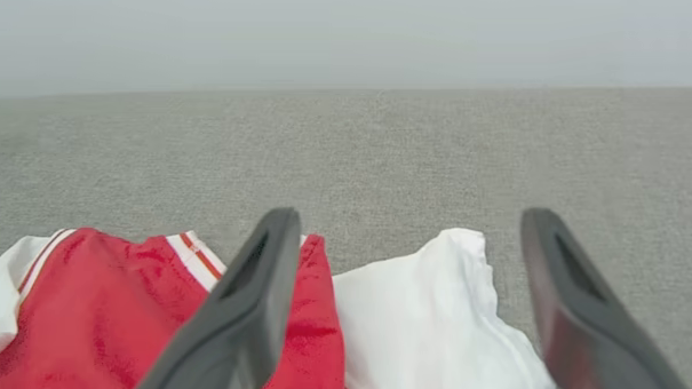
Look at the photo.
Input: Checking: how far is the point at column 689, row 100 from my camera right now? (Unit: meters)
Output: 0.426 m
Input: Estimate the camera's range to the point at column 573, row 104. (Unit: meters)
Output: 0.433 m
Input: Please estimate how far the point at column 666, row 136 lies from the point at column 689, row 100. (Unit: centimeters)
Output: 7.6 cm
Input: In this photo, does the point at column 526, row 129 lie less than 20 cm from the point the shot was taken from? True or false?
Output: false
